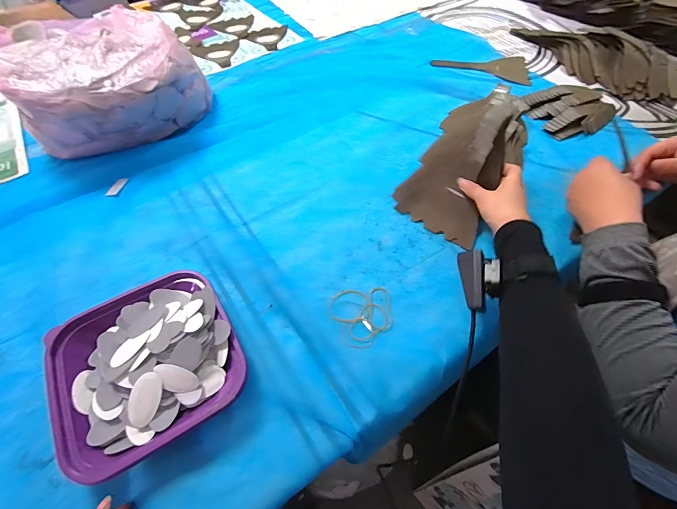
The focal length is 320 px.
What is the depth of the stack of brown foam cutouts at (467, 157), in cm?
48.0
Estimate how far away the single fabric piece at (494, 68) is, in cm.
73.5
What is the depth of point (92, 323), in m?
0.344
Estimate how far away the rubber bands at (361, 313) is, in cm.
41.6
